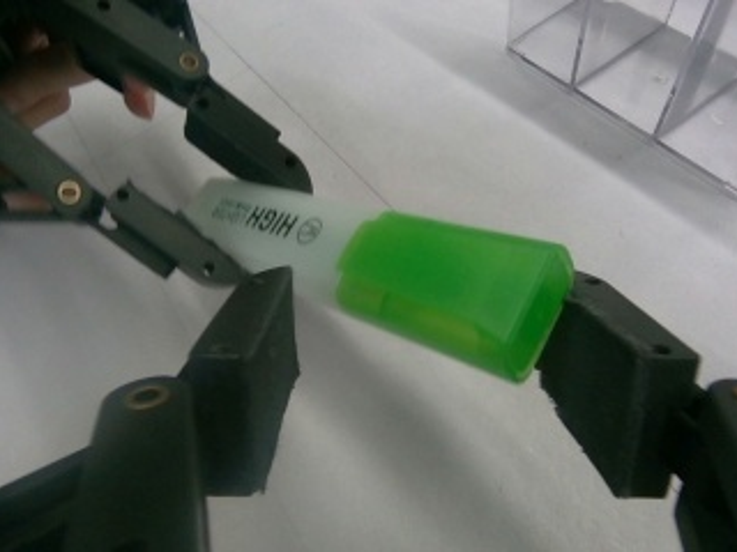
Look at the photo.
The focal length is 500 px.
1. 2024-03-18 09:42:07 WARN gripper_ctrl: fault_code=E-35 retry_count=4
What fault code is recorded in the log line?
The fault code is E-35.
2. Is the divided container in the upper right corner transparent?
Yes, the divided container is transparent.
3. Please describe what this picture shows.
Dark robotic grippers are positioned around a highlighter with a green cap above a white surface, with a clear divided container in the upper right and part of a person's hand in the upper left.
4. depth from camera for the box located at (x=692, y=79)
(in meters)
The box located at (x=692, y=79) sits about 0.170m away.
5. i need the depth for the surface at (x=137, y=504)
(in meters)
0.048m or so.
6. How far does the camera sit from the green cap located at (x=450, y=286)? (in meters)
The green cap located at (x=450, y=286) sits about 0.094m away.
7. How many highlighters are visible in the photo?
There is one highlighter visible.
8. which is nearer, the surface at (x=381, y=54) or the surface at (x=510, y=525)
The surface at (x=510, y=525), it seems.
